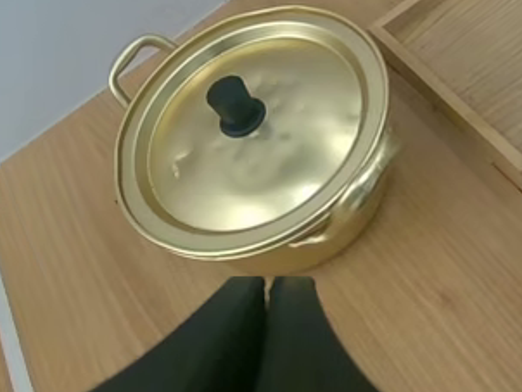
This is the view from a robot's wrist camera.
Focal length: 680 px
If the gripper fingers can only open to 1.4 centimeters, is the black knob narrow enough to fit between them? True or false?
False

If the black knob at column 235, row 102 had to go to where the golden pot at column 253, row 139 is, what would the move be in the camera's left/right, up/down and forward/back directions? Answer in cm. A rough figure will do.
1 centimeter right, then 2 centimeters down, then 1 centimeter forward

